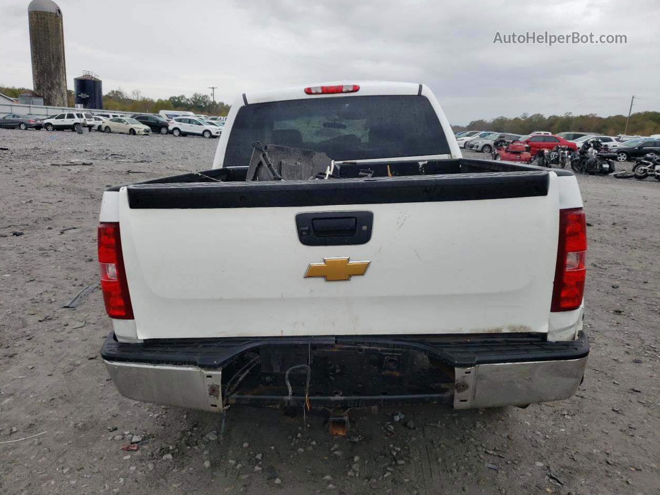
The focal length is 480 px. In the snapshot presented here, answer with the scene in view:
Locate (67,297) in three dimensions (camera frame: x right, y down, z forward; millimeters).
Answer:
(-2786, 532, 5111)

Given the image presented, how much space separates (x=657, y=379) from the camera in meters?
3.56

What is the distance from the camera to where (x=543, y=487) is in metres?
2.49

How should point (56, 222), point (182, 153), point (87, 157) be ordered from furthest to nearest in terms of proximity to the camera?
point (182, 153)
point (87, 157)
point (56, 222)

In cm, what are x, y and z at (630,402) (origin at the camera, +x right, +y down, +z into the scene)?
(203, 105, 327)

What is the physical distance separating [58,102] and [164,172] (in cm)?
5362

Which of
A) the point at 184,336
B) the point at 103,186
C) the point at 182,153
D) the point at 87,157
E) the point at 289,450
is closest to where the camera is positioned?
the point at 184,336

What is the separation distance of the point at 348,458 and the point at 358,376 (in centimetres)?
57

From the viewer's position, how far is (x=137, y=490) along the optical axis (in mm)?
2477

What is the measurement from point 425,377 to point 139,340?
1433mm

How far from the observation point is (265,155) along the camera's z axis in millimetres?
3433

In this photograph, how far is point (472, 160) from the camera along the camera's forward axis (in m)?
3.80

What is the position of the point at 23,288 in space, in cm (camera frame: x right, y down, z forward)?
(-340, 46, 533)

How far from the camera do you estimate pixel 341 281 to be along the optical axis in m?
2.20

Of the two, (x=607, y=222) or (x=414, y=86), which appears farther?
(x=607, y=222)

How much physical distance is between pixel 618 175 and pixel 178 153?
19.9 metres

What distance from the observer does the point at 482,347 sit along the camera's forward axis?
222 cm

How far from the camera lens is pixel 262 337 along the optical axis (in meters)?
2.31

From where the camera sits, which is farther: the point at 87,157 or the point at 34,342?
the point at 87,157

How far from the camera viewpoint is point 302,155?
3.78m

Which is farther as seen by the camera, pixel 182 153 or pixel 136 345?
pixel 182 153

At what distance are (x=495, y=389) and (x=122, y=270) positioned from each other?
5.91 feet

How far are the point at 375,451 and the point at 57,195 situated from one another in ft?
34.4
